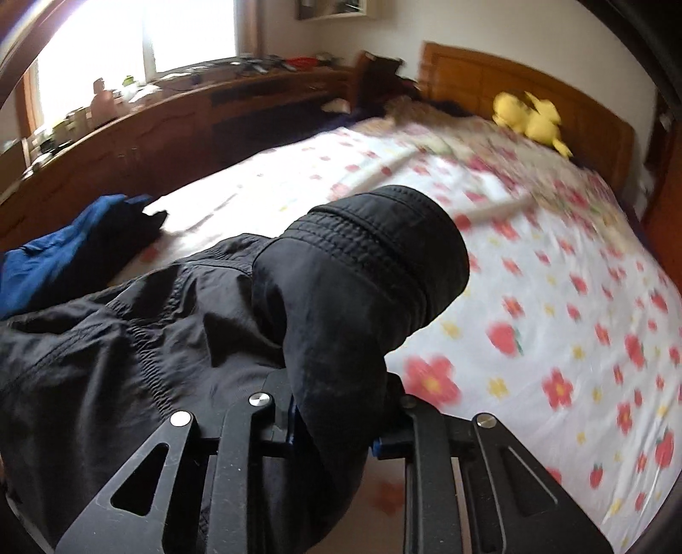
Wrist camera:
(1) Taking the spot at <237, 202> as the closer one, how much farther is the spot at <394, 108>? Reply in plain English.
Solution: Just about 582mm.
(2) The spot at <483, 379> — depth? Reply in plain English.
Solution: That's 234mm.
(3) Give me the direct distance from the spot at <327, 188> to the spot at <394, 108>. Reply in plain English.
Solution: ~932mm
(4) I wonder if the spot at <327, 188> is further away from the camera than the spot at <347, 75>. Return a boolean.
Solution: False
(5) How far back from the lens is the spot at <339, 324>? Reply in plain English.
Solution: About 75mm from the camera.
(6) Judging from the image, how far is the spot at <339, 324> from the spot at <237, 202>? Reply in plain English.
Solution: They're about 459mm apart.
